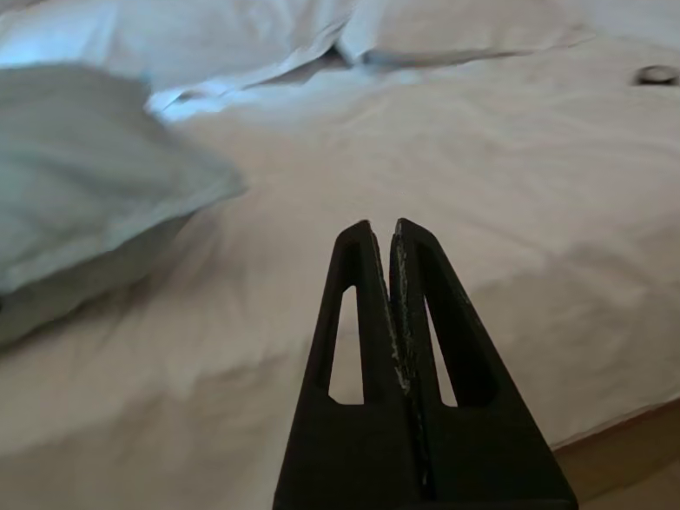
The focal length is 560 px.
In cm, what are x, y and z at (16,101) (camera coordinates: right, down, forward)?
(-25.6, -12.1, 44.1)

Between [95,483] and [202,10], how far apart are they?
82.2cm

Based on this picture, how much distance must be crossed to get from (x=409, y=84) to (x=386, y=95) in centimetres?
5.7

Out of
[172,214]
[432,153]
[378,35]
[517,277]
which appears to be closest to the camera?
[172,214]

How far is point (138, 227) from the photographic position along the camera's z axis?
0.37 metres

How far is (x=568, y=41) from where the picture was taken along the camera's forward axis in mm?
1055

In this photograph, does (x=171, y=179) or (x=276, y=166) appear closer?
(x=171, y=179)

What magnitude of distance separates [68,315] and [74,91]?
0.619 feet

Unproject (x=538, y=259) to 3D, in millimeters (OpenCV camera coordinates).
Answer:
(181, 4, 506)

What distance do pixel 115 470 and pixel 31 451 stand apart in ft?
0.21

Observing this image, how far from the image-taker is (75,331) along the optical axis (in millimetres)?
454

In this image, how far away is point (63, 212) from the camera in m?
0.37

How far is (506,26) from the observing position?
101.7 cm

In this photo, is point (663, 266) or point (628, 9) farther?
point (628, 9)

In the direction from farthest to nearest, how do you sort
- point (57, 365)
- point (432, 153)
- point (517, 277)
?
1. point (432, 153)
2. point (517, 277)
3. point (57, 365)

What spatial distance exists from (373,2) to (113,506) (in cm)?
87.1

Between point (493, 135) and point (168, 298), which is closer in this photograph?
point (168, 298)

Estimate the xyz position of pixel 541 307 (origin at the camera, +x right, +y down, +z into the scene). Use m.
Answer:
(0.186, 0.048, 0.511)

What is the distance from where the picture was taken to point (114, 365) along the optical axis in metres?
0.43

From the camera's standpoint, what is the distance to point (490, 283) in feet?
1.62

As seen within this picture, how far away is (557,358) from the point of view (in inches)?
21.11

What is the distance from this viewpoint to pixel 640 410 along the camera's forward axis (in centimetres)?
61.9

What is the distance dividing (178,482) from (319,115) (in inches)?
21.99
